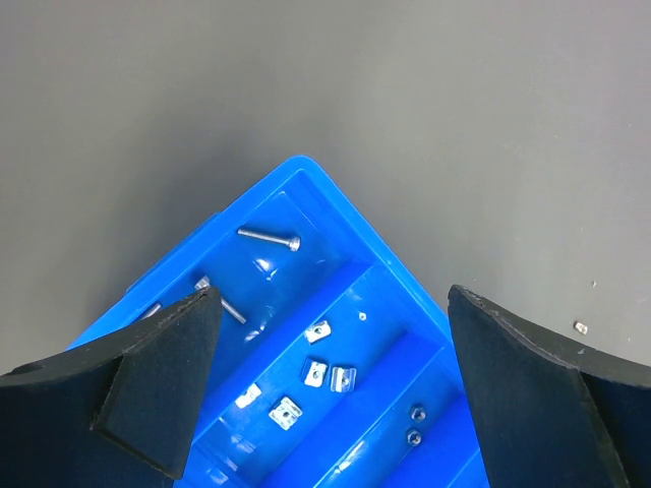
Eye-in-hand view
Is the claw hovering to the left of the small silver nut at x=414, y=437? Return JSON. -> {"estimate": true}
Tell me the move, in the camera's own directions (left/right, up/down, forward/back), that brings the blue tray at x=344, y=280 to where the small silver nut at x=414, y=437 is. Measure in cm. Positive means right and down and forward. Return JSON. -> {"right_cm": 6.4, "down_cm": 14.4, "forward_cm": 5.5}
